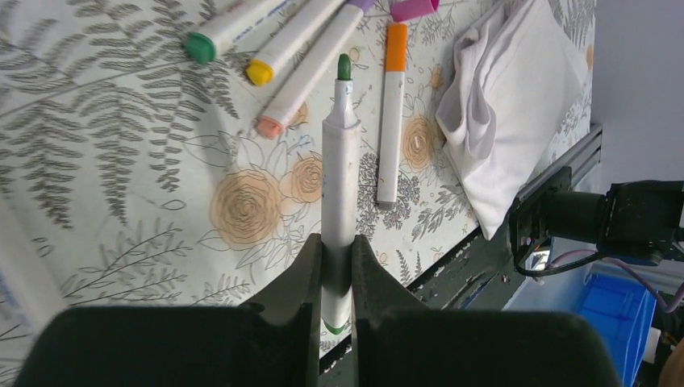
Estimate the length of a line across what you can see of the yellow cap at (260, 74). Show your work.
Physical span ≈ 1.2 cm
Endpoints: (248, 67), (271, 80)
Apparent span = √((271 − 248)² + (80 − 67)²) = 26 px
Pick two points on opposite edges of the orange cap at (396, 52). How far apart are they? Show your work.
Physical span ≈ 3.1 cm
Endpoints: (395, 71), (398, 23)
Apparent span = √((398 − 395)² + (71 − 23)²) = 48 px
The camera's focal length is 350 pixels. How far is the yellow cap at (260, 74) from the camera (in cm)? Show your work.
Depth = focal length × physical span / apparent span = 350 × 1.2 / 26 = 16.2 cm
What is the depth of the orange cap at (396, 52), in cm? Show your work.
Depth = focal length × physical span / apparent span = 350 × 3.1 / 48 = 22.6 cm
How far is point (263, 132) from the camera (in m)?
0.171
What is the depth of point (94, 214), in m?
0.132
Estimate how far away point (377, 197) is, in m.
0.238
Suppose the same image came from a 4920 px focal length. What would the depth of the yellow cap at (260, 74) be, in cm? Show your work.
Depth = focal length × physical span / apparent span = 4920 × 1.2 / 26 = 227.1 cm
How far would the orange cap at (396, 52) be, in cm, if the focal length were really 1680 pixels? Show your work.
Depth = focal length × physical span / apparent span = 1680 × 3.1 / 48 = 108.5 cm
